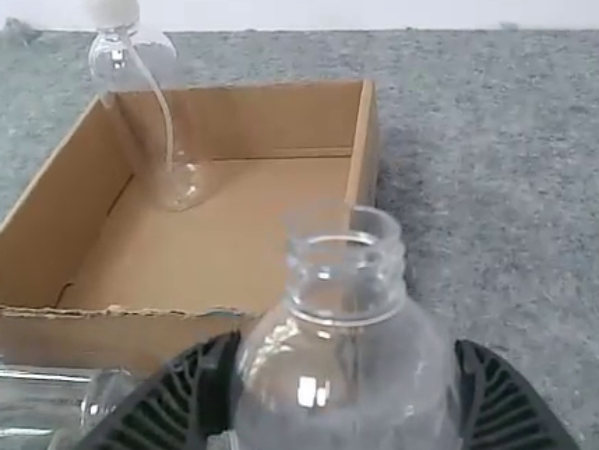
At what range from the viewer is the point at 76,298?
0.314m

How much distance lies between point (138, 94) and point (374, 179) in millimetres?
126

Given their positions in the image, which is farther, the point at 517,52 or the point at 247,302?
the point at 517,52

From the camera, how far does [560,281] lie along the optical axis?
10.62 inches

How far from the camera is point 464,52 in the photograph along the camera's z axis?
0.420 m

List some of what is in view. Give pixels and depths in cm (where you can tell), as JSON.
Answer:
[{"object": "uncapped bottle", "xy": [346, 274]}, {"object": "upright bottle", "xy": [341, 405], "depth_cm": 10.8}]

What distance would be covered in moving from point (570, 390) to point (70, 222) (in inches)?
9.54

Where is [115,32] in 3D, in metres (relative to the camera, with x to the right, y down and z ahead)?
(-0.082, -0.085, 0.286)

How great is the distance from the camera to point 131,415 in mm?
100

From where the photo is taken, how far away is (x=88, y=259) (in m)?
0.332

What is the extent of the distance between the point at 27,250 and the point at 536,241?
0.233m

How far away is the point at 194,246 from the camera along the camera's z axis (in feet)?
1.071

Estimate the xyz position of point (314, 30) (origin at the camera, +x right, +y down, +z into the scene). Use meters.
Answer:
(0.012, -0.148, 0.478)

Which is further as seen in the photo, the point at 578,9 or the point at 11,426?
the point at 578,9

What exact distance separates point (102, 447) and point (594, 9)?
16.58 inches

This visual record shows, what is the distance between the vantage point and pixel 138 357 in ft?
0.828

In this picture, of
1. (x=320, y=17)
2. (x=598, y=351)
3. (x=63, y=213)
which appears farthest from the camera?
(x=320, y=17)

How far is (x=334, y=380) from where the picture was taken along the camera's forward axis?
0.109 metres
